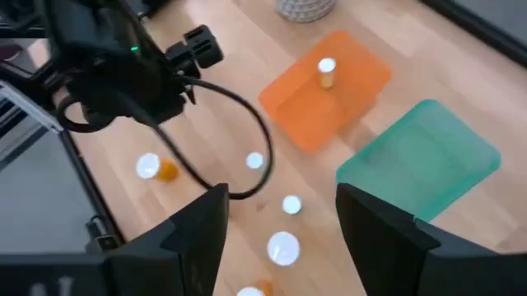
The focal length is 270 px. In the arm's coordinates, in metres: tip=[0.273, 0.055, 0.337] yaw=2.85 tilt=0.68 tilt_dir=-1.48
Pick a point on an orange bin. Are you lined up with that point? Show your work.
Orange bin: at (310, 110)
Where the gripper would land, going straight down: (332, 214)
Gap right in the picture ≈ -0.028 m
Gap up in the picture ≈ 0.185 m
Picture right, in the arm's axes = (cos(yaw), sin(yaw)) = (cos(2.85), sin(2.85)) = (-0.958, 0.287)
Picture up, in the arm's axes = (-sin(yaw), cos(yaw)) = (-0.287, -0.958)
Move = gap right × picture right + gap up × picture up = -0.028 × (-0.958, 0.287) + 0.185 × (-0.287, -0.958) = (-0.026, -0.185) m
New position = tip + move = (0.273, 0.055) + (-0.026, -0.185) = (0.247, -0.130) m
Length of the move = √((-0.026)² + (-0.185)²) = 0.187 m
Lined up (within 0.02 m)? 0.187 ≥ 0.02, so no
